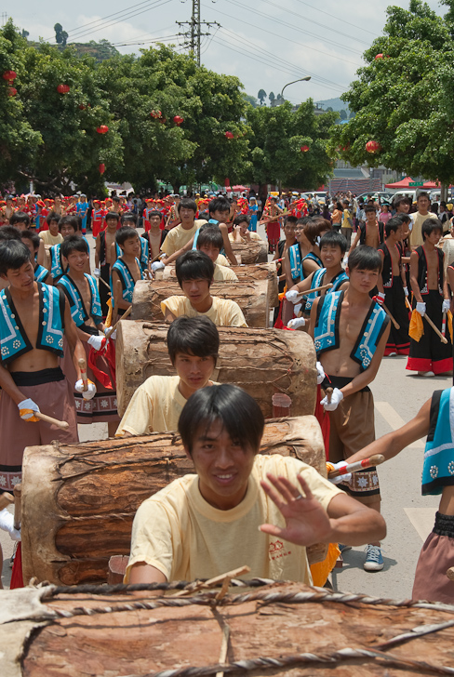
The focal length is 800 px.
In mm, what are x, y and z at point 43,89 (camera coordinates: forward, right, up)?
(30124, -6881, 9321)

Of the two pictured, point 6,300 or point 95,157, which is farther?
point 95,157

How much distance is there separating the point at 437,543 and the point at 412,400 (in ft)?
18.0

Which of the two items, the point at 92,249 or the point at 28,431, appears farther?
the point at 92,249

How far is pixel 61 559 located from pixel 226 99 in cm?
4160

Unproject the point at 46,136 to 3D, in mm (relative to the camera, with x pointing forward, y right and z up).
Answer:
(29635, -6667, 7456)

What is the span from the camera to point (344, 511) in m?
2.33

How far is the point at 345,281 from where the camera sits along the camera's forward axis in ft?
20.7

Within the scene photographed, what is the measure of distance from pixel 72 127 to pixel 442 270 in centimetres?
2342

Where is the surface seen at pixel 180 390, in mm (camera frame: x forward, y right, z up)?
(3599, -211, -232)

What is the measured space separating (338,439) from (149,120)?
3292cm

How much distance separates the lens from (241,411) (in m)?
2.27

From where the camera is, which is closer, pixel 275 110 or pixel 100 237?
pixel 100 237

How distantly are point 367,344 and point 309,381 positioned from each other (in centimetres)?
44

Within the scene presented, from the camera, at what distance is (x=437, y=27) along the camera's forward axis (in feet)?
74.8

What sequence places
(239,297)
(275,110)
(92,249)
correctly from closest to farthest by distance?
(239,297)
(92,249)
(275,110)

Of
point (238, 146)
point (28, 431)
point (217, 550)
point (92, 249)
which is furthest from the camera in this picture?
point (238, 146)

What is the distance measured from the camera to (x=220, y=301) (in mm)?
5153

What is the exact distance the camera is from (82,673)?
1648 mm

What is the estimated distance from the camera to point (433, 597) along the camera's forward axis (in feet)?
9.84

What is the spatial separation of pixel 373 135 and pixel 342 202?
411 cm

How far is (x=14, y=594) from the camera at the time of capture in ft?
6.22

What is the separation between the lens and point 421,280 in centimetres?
933
